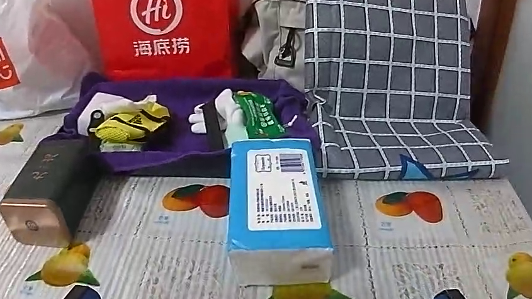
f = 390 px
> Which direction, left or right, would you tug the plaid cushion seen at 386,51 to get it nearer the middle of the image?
left
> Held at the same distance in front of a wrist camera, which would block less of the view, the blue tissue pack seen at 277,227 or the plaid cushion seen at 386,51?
the blue tissue pack
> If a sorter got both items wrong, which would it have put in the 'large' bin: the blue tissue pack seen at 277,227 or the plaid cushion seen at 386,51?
the blue tissue pack
